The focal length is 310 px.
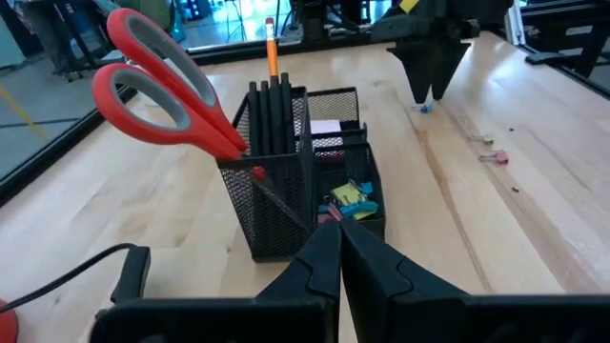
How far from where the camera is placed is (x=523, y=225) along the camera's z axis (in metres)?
0.25

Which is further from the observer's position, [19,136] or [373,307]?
[19,136]

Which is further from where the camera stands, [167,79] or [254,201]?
[254,201]

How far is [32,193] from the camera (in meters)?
0.38

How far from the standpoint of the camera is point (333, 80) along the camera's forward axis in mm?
537

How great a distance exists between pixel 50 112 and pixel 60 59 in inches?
39.42

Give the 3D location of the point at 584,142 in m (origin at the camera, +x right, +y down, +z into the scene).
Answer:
(0.286, -0.034, 0.315)

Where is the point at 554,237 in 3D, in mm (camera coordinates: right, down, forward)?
(188, 48, 233)

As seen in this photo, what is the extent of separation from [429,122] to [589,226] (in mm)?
194

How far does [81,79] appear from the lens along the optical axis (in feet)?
11.42

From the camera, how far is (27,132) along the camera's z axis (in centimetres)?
255.6

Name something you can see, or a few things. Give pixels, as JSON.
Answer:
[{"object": "orange pencil", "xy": [270, 43]}]

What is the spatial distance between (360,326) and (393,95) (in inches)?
16.74

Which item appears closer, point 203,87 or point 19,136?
point 203,87

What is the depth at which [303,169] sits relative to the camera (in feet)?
0.69

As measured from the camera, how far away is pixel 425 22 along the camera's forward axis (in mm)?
355

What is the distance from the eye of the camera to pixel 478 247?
23.6 cm

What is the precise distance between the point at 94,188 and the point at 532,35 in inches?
32.30
